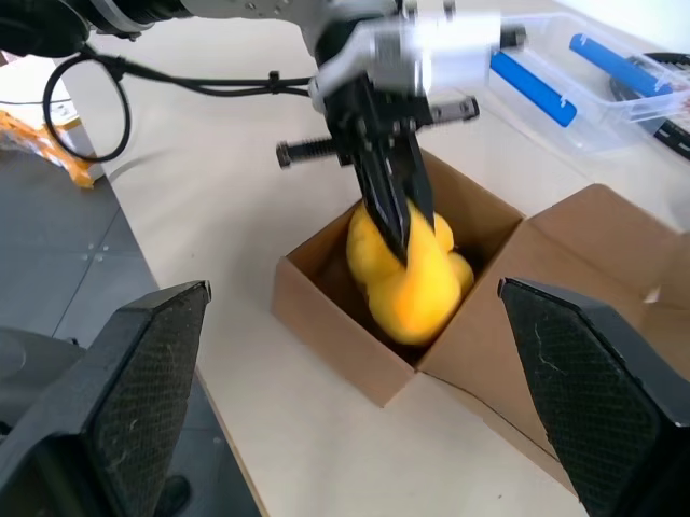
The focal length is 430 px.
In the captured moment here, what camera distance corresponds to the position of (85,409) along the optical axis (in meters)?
0.055

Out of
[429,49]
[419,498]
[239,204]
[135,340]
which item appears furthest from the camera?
[239,204]

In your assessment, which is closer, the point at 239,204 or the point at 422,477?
the point at 422,477

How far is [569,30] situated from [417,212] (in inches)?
19.93

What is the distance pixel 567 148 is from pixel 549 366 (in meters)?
0.435

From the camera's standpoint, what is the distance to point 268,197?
0.354 m

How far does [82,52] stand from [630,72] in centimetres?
58.7

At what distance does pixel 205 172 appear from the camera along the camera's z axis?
1.215ft

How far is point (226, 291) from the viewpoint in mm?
293

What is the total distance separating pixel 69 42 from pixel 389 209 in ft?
0.769

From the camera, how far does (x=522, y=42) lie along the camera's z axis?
18.9 centimetres

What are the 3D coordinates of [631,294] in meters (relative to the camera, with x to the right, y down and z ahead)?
(0.210, 0.029, 0.302)

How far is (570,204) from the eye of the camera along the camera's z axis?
0.923 ft

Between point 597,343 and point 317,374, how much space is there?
208mm

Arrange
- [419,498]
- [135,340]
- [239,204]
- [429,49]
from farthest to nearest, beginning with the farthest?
[239,204] → [419,498] → [429,49] → [135,340]

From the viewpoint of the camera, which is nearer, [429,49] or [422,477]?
[429,49]

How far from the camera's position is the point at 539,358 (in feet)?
0.279

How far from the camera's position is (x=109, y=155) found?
37.0cm

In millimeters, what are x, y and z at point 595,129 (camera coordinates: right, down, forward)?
(265, -128, 436)

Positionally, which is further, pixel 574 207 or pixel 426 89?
pixel 574 207

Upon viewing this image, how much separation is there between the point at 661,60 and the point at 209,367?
2.434 ft

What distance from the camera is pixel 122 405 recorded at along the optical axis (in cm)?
6.1

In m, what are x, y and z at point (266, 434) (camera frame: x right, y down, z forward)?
(-0.041, 0.102, 0.238)
